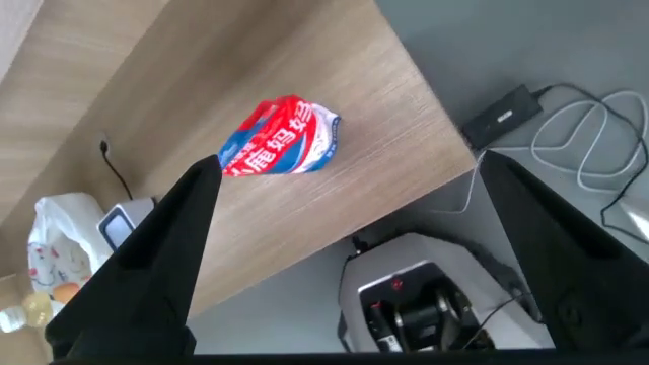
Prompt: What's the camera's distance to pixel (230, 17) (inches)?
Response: It's about 20.0 in away.

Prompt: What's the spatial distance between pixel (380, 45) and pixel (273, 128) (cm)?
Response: 18.3 cm or so.

